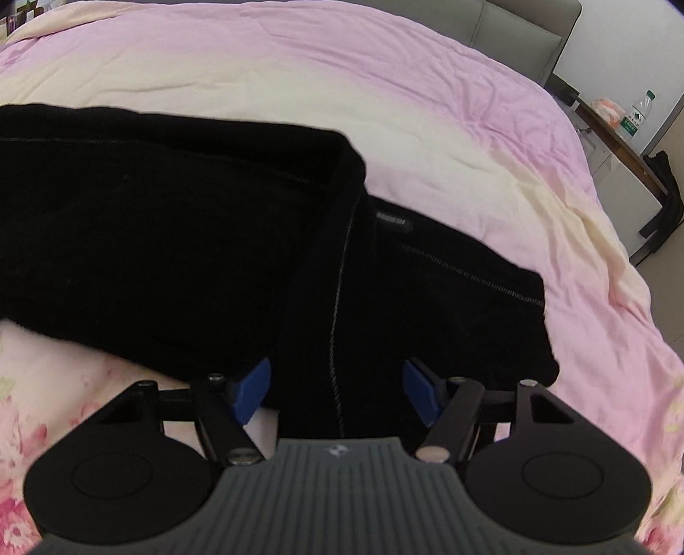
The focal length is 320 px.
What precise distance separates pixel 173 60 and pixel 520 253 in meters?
0.55

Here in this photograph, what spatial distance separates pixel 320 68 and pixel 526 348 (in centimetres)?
47.6

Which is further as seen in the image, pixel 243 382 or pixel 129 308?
pixel 129 308

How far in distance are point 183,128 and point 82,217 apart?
0.12 m

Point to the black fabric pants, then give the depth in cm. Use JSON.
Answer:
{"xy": [171, 220], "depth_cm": 20.9}

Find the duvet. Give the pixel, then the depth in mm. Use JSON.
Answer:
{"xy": [430, 105], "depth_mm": 483}

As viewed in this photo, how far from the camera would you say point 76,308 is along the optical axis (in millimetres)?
149

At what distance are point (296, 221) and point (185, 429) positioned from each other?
160 mm

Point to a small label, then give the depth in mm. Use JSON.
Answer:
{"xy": [391, 220], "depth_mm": 274}

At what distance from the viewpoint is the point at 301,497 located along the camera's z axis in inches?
1.80

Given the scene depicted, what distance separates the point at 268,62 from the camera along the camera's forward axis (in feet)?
1.34

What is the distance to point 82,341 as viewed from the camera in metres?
0.14

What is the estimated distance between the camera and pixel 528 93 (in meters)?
0.54

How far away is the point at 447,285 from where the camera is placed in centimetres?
25.1

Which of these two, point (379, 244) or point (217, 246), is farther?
point (379, 244)

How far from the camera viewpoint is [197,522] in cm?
3.7

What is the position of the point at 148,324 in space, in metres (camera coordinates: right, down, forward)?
(-0.116, 0.027, 0.168)

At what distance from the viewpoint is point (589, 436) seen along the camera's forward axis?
0.170ft

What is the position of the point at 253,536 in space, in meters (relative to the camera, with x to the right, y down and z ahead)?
(-0.014, 0.039, 0.036)
